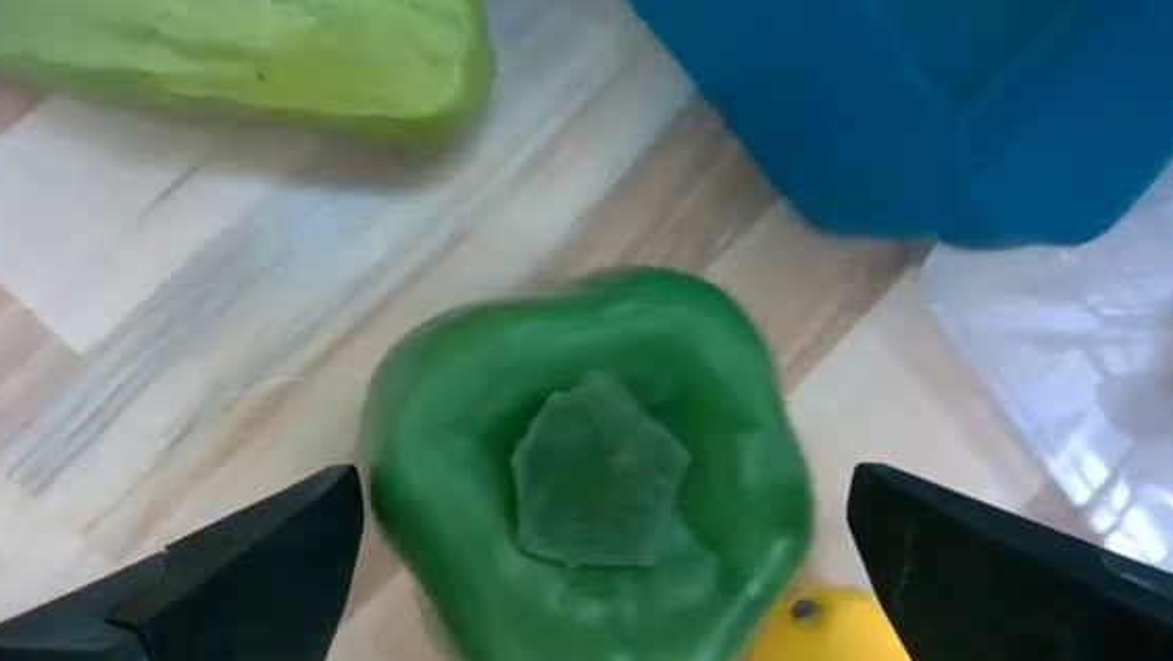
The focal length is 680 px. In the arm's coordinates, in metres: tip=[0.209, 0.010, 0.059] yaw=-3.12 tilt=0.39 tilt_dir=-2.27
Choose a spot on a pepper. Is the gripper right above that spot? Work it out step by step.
Pepper: at (590, 488)
Where the gripper would land: (606, 499)
Error right in the picture ≈ -0.008 m
Error up in the picture ≈ 0.005 m
Picture right, in the arm's axes = (cos(yaw), sin(yaw)) = (cos(-3.12), sin(-3.12)) = (-1.000, -0.022)
Picture up, in the arm's axes = (-sin(yaw), cos(yaw)) = (0.022, -1.000)
Move = error right * picture right + error up * picture up = -0.008 * (-1.000, -0.022) + 0.005 * (0.022, -1.000) = (0.008, -0.005) m
New position = tip + move = (0.209, 0.010) + (0.008, -0.005) = (0.217, 0.005) m
Length of the move = sqrt(0.008^2 + (-0.005)^2) = 0.009 m
Lined up (within 0.02 m)? 0.009 < 0.02, so yes
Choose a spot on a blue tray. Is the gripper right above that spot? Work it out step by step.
Blue tray: at (1011, 142)
Where the gripper would land: (606, 499)
Error right in the picture ≈ 0.133 m
Error up in the picture ≈ 0.078 m
Picture right, in the arm's axes = (cos(yaw), sin(yaw)) = (cos(-3.12), sin(-3.12)) = (-1.000, -0.022)
Picture up, in the arm's axes = (-sin(yaw), cos(yaw)) = (0.022, -1.000)
Move = error right * picture right + error up * picture up = 0.133 * (-1.000, -0.022) + 0.078 * (0.022, -1.000) = (-0.131, -0.081) m
New position = tip + move = (0.209, 0.010) + (-0.131, -0.081) = (0.078, -0.071) m
Length of the move = sqrt((-0.131)^2 + (-0.081)^2) = 0.154 m
Lined up (within 0.02 m)? 0.154 >= 0.02, so no
